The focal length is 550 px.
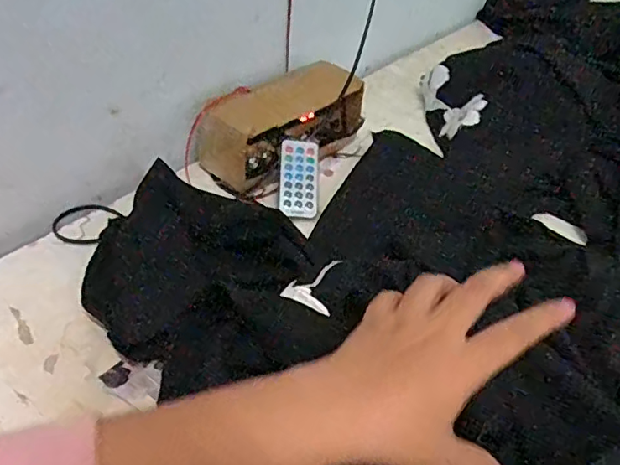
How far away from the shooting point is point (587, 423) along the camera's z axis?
0.355m

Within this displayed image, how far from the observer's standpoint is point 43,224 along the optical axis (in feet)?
1.710

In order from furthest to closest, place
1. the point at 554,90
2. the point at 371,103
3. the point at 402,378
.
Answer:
the point at 371,103
the point at 554,90
the point at 402,378

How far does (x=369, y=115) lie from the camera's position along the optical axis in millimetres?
703

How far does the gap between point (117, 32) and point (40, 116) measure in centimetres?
9.7

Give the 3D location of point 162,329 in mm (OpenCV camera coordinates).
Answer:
(-115, 76, 431)

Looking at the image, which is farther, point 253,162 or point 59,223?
point 253,162

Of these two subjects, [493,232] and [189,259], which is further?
[493,232]

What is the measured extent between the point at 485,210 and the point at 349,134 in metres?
0.178

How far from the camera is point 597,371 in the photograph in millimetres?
402

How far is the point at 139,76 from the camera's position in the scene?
1.705 ft

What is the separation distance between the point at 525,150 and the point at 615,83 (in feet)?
0.485

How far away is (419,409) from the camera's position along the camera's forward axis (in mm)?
290

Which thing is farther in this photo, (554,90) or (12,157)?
(554,90)

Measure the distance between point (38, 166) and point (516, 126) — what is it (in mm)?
507

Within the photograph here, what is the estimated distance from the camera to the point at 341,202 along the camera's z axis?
0.564m

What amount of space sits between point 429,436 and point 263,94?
406 millimetres

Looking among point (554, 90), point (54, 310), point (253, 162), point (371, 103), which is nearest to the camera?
point (54, 310)

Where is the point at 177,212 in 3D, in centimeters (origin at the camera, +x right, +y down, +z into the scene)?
(-11.5, -1.7, 47.7)

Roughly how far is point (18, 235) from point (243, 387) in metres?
0.332

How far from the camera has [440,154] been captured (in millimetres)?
646

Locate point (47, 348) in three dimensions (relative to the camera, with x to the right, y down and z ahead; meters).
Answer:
(-0.201, 0.089, 0.422)

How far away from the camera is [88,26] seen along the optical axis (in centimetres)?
45.0
